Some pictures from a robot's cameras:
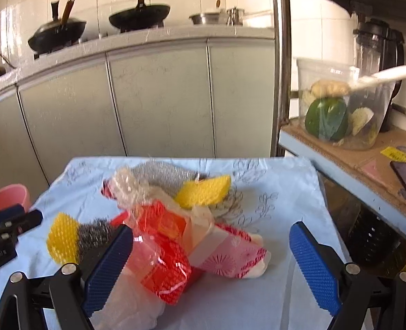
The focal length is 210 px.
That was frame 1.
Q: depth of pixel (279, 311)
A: 16.0 centimetres
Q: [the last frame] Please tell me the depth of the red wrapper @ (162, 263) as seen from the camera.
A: 16.7 centimetres
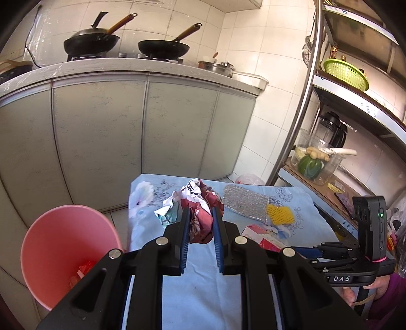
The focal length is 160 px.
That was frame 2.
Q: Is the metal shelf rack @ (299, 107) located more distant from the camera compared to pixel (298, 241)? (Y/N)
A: Y
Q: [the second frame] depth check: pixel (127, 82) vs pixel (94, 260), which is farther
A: pixel (127, 82)
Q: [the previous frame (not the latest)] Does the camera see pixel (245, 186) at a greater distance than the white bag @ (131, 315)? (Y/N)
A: Y
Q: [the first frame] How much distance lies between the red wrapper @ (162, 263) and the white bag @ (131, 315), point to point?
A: 5.6 centimetres
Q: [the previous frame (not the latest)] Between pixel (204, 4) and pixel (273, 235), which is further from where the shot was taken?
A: pixel (204, 4)
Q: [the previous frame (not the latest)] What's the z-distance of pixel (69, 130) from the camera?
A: 70.8 centimetres
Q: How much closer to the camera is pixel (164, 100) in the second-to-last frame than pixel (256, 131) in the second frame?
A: 24.4 centimetres
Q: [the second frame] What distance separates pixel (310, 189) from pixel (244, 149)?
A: 73.9 centimetres
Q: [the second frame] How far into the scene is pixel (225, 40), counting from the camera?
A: 100.5 centimetres
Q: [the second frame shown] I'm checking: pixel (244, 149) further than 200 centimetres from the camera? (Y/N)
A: N
